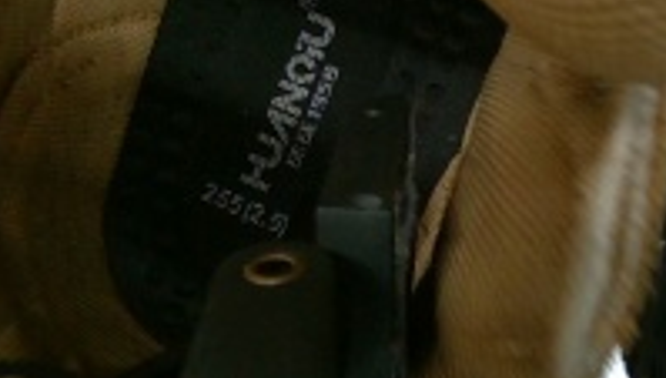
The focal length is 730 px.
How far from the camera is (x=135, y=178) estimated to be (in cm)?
17.2

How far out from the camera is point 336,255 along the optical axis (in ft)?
0.26

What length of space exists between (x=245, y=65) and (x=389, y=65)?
0.03m

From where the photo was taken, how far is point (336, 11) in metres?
0.16

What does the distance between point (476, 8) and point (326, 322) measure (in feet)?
0.34

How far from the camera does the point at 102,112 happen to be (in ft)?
0.53

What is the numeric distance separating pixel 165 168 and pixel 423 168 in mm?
58

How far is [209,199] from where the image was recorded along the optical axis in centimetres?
17.2

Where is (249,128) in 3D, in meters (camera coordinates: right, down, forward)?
(-0.018, -0.014, 0.167)

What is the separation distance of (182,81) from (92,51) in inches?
0.85

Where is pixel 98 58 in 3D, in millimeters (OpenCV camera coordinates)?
(-47, -27, 153)

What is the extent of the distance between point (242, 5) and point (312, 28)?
0.02 m

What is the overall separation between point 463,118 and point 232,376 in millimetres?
107

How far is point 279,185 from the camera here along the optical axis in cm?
16.9

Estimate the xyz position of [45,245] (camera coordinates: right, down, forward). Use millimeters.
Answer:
(-54, 10, 150)

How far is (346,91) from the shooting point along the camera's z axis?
0.16 meters

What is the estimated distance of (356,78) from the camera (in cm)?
16.1

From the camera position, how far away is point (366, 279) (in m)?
0.08
